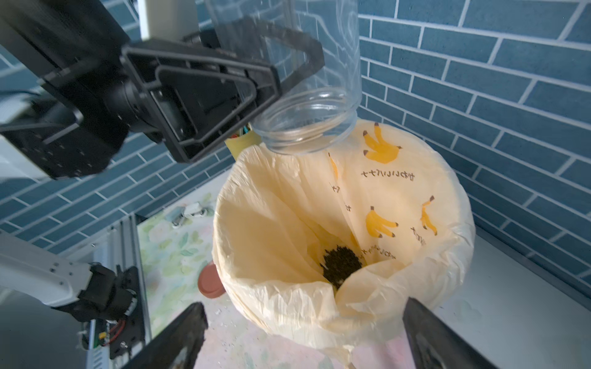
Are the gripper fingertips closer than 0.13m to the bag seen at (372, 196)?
nope
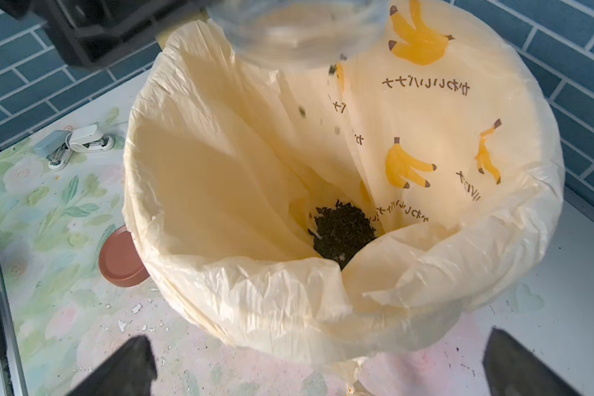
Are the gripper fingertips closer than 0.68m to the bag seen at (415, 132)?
yep
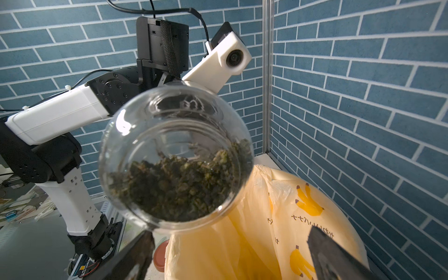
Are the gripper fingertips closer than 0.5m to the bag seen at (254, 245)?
yep
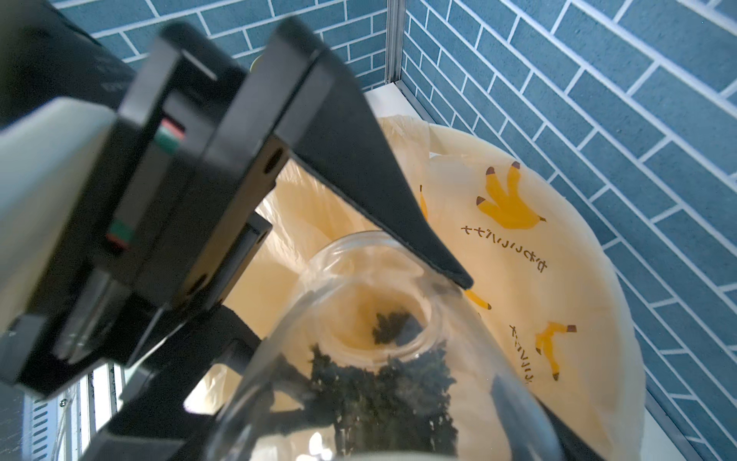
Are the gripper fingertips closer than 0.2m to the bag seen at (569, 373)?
yep
